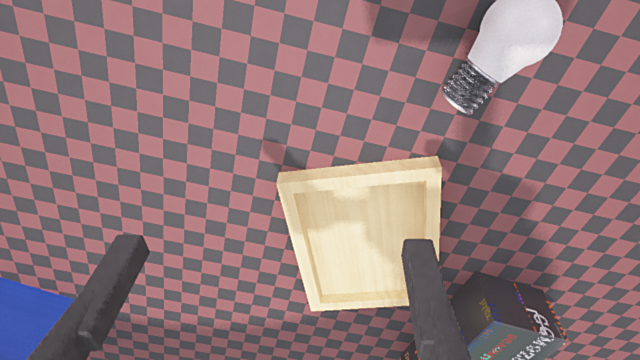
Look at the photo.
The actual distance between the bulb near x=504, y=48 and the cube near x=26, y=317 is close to 13 inches.
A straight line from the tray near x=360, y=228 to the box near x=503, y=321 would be 4 inches long.
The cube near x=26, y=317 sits 10 inches from the camera.
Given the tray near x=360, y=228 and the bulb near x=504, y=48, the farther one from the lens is the tray.
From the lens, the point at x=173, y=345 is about 12 inches away.
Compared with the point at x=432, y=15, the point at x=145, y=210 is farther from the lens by 3 inches.
